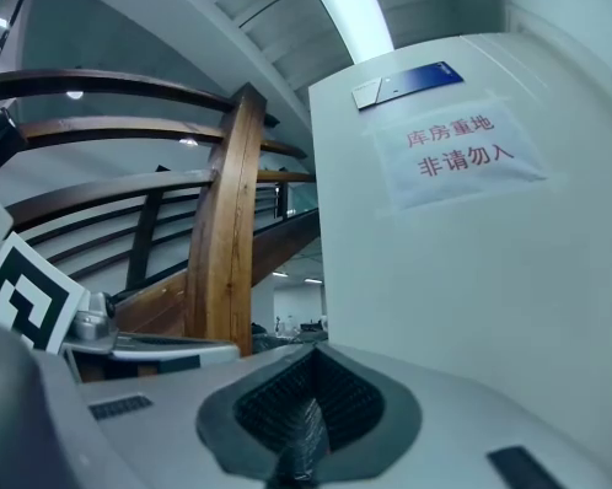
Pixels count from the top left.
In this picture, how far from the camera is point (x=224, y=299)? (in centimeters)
46.9
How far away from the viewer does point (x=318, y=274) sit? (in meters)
3.336
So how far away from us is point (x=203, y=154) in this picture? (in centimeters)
203.6
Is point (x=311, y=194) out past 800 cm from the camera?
no
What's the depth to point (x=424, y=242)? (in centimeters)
26.2
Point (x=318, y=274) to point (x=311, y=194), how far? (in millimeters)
1577
